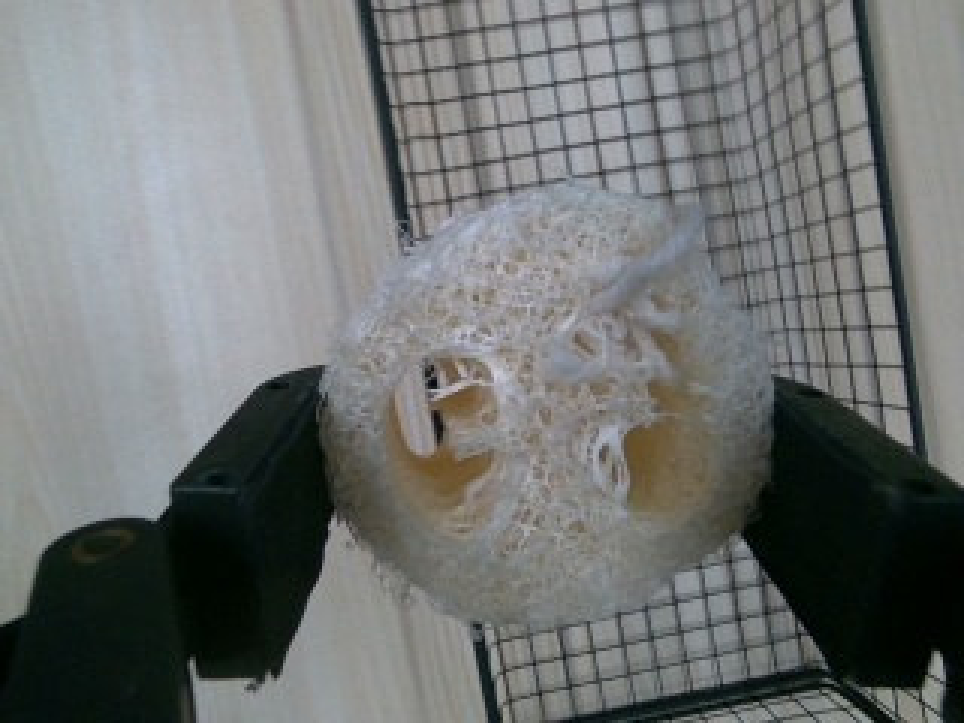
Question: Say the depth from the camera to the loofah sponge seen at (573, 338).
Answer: Around 8.1 cm.

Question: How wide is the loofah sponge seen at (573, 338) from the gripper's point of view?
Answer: Around 5.8 cm across.

